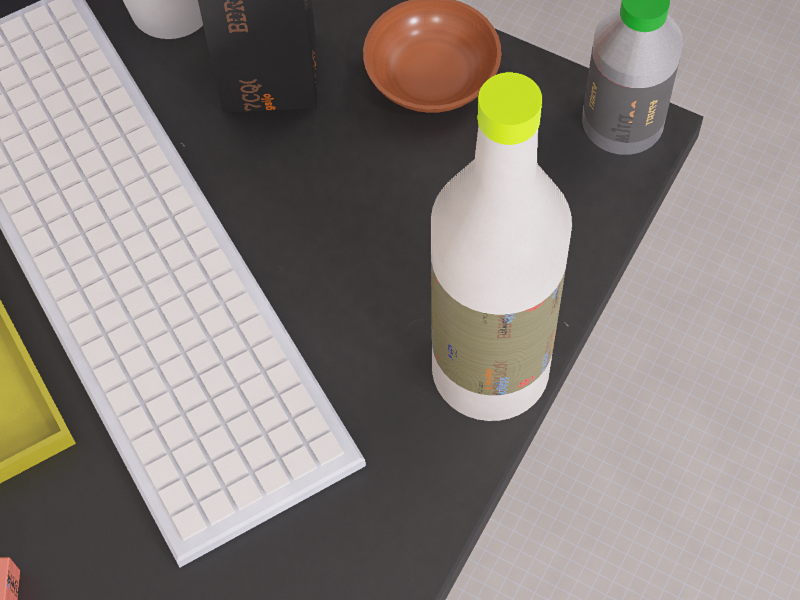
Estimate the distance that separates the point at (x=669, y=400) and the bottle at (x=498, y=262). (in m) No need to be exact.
~0.90 m

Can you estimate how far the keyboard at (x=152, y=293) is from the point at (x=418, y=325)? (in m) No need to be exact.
~0.18 m

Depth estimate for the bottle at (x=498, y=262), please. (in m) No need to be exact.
~0.80 m

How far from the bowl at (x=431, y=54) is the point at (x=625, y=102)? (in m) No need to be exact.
~0.16 m

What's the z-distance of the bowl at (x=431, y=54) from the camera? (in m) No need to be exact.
~1.10 m

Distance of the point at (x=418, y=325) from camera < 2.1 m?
yes

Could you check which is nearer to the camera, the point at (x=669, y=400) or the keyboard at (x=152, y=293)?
the keyboard at (x=152, y=293)

